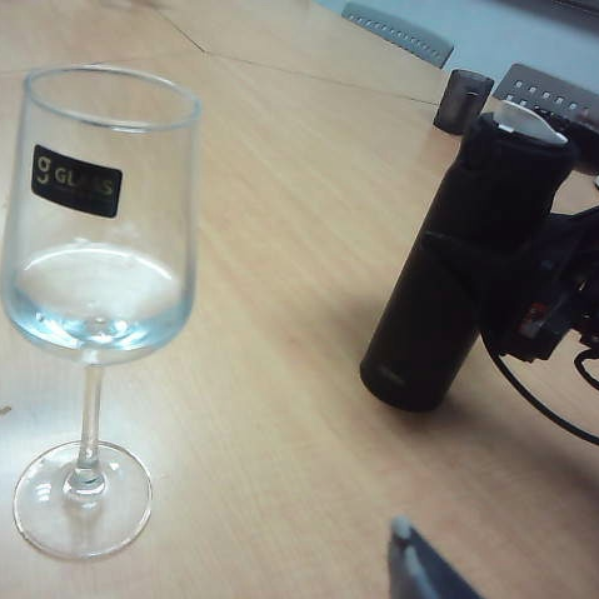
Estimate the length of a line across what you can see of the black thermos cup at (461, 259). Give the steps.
True size ≈ 19.7 cm
Endpoints: (386, 402), (527, 136)
Apparent size = √((527 - 386)² + (402 - 136)²) = 301 px
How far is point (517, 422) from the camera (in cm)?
42.8
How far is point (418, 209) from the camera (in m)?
0.733
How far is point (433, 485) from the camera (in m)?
0.364
